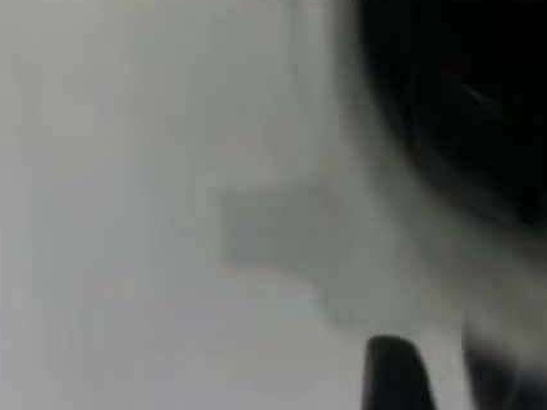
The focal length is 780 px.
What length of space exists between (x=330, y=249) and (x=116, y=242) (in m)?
0.059

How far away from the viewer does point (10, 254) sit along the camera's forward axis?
0.735 feet

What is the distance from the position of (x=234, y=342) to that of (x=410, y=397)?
0.122 metres

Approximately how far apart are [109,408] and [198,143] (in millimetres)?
93

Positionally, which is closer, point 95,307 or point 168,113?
point 168,113

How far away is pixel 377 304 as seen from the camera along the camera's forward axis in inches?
8.13

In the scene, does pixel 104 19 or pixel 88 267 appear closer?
pixel 104 19

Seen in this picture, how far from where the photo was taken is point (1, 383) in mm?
249

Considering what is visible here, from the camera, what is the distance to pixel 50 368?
240mm

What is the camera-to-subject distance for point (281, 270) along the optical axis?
208 mm

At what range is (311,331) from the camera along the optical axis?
0.214 metres

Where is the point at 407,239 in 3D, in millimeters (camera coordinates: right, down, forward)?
(34, 9, 198)

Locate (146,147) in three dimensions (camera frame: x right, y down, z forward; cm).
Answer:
(-3.3, -1.5, 20.5)

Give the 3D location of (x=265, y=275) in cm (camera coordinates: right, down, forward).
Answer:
(-0.2, 1.9, 21.0)

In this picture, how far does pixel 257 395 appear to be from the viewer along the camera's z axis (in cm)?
22.7

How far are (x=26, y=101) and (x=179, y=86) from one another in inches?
1.70

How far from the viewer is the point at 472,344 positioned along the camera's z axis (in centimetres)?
20.9

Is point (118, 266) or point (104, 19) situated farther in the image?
point (118, 266)

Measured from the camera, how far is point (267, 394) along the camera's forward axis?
226 millimetres
